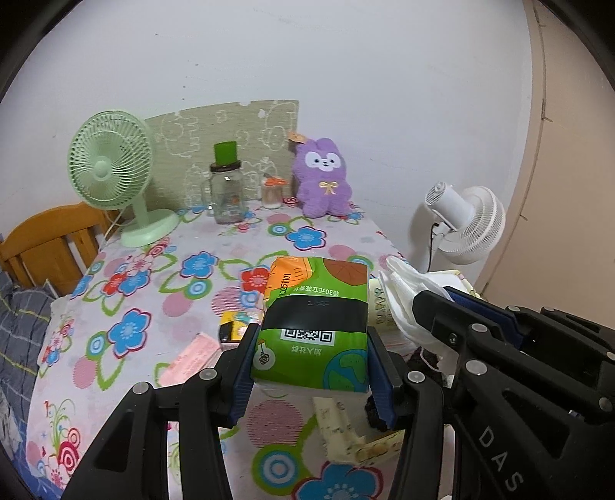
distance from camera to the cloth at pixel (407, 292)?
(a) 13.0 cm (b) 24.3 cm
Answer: a
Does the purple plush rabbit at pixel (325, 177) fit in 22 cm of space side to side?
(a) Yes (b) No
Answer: a
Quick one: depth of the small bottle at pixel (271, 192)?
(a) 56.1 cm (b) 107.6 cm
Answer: a
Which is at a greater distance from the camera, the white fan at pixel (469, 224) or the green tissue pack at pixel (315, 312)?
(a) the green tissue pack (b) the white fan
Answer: b
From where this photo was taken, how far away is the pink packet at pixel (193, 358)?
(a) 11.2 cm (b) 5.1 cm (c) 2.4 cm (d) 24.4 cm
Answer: d
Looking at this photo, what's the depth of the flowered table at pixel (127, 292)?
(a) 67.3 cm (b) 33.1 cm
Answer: b
